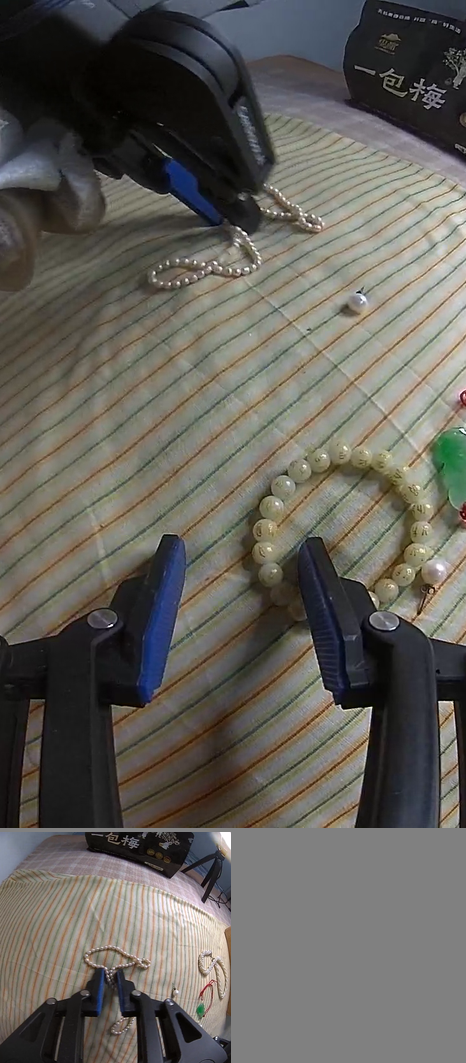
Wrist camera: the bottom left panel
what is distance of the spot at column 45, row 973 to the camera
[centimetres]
10.3 cm.
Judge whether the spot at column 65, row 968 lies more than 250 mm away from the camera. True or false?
False.
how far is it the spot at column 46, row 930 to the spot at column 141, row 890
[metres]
0.160 m.
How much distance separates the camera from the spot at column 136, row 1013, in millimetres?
67 mm.
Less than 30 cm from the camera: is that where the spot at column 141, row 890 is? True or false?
True.
